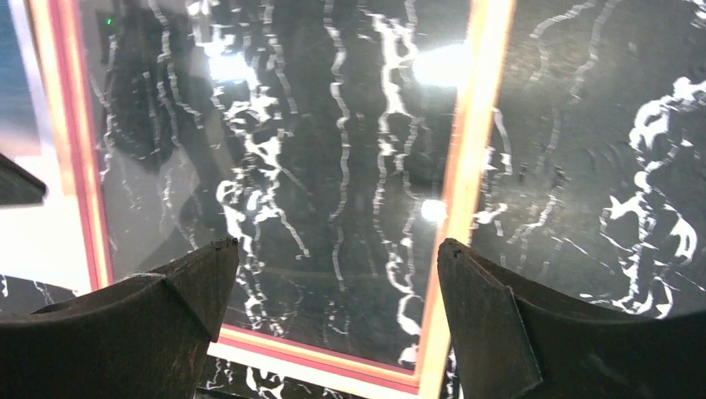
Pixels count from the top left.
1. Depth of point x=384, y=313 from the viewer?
Around 283 mm.
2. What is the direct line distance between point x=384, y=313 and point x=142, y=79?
Roughly 265 mm.
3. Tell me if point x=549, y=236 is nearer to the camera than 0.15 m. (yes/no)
no
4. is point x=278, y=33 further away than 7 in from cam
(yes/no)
yes
